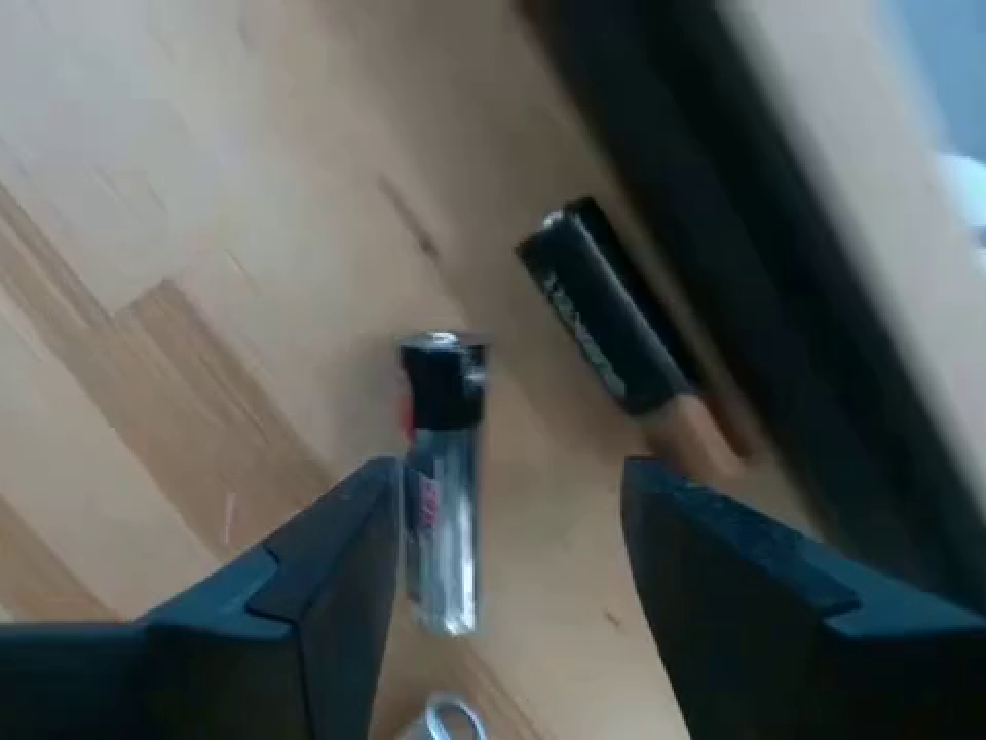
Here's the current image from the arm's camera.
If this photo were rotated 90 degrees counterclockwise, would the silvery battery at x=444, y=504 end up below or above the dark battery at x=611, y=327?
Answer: Below.
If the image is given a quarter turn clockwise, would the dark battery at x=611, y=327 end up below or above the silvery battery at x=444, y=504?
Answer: Below.
